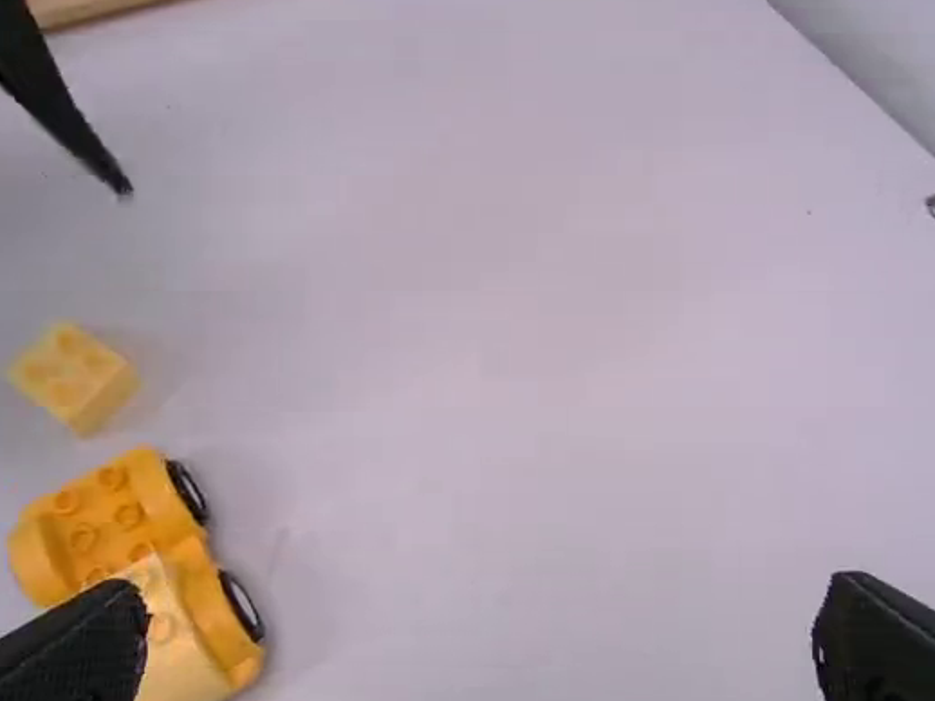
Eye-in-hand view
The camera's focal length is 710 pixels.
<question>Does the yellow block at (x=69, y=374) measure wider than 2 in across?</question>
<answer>No.</answer>
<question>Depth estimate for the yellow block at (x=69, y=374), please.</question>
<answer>27.3 cm, roughly.</answer>
